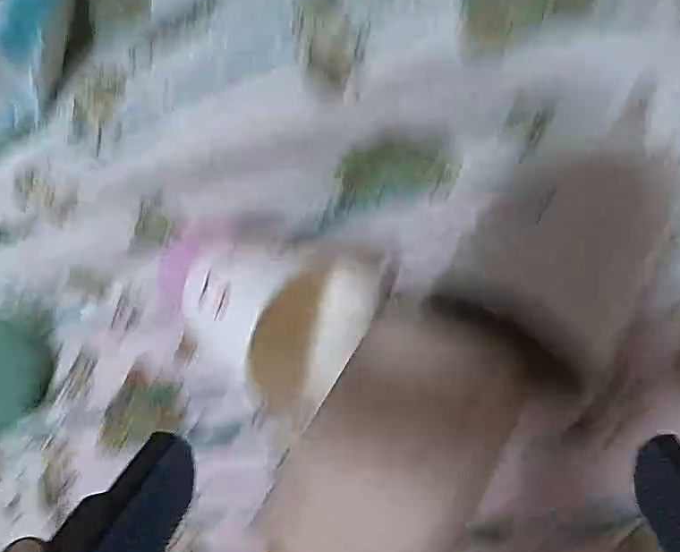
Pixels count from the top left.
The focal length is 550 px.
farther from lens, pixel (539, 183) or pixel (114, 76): Pixel (114, 76).
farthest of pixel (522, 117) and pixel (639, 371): Pixel (522, 117).
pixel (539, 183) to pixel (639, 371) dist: 0.10 m.
